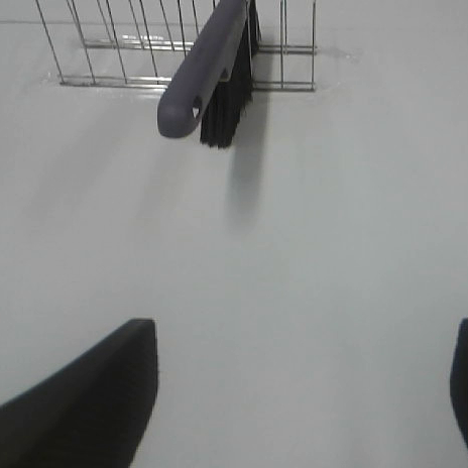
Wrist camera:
Q1. In your own frame, how far and which ways do you need to move to touch the brush @ (210, 70) in cm? Round it.
A1. Left 7 centimeters, up 4 centimeters, forward 33 centimeters

